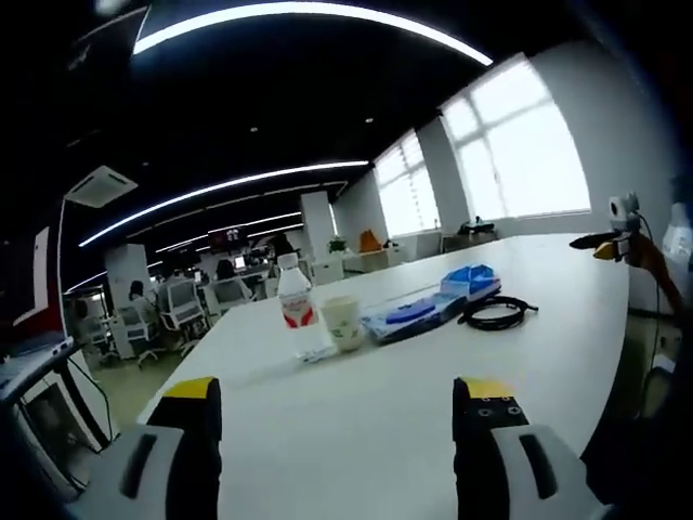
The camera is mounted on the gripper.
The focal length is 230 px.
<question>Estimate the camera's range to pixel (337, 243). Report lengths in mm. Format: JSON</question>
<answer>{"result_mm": 3984}</answer>
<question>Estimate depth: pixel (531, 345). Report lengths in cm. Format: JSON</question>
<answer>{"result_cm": 22.7}</answer>
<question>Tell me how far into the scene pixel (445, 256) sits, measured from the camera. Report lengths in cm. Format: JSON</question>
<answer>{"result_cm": 124.8}</answer>
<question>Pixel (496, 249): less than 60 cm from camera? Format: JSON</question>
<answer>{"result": false}</answer>
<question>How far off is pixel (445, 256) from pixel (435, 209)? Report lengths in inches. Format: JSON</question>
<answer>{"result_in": 95.7}</answer>
